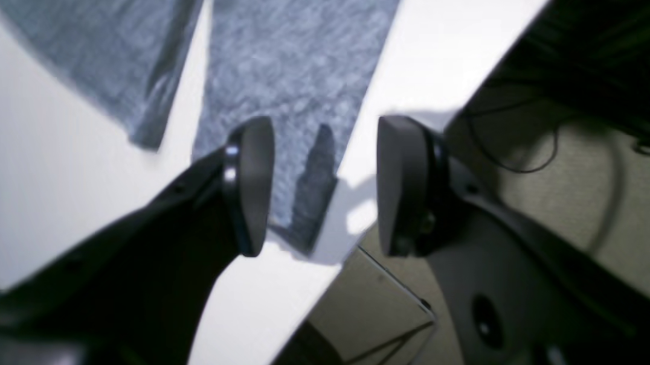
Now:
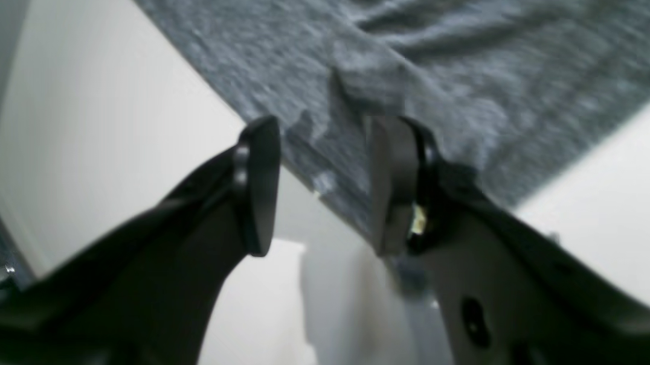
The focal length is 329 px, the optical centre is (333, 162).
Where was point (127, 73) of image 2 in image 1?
[16, 55]
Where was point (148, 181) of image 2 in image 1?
[36, 129]
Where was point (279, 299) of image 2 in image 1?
[111, 183]
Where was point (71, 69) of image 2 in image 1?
out of view
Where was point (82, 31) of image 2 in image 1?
out of view
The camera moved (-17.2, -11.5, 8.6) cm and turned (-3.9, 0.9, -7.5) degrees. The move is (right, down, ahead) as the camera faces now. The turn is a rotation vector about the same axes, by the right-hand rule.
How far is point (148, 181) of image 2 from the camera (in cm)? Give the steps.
Same point in image 1: (36, 129)
Lens distortion: small
Corrected for the turn = (36, 129) rotated by (3.9, -0.9, 7.5) degrees = (31, 66)
Shift in x = 31 - 148 = -117 px
Pixels from centre = 31 - 333 = -302 px
Depth = (focal length * move right - pixels from centre * move ahead) / shift = (329 * (-17.2) - (-302) * 8.6) / (-117) = (-5658.8 - (-2597.2)) / (-117) = -3061.6 / (-117) = 26.2 cm
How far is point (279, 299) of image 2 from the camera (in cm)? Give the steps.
Same point in image 1: (111, 183)
Lens distortion: small
Corrected for the turn = (111, 183) rotated by (3.9, -0.9, 7.5) degrees = (104, 131)
Shift in x = 104 - 279 = -175 px
Pixels from centre = 104 - 333 = -229 px
Depth = (focal length * move right - pixels from centre * move ahead) / shift = (329 * (-17.2) - (-229) * 8.6) / (-175) = (-5658.8 - (-1969.4)) / (-175) = -3689.4 / (-175) = 21.1 cm
